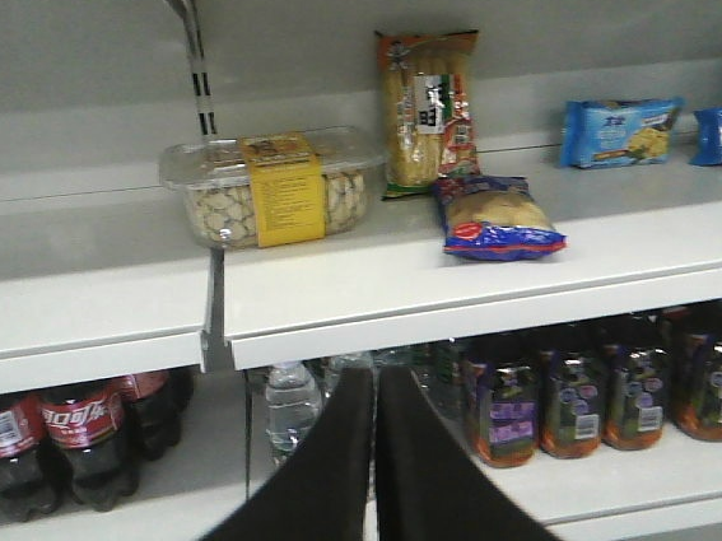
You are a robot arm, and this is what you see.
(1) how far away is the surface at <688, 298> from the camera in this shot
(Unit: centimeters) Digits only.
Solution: 60.4
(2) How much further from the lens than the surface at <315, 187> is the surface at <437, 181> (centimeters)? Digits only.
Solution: 12.1
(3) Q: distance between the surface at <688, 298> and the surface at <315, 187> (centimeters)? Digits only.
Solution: 38.8
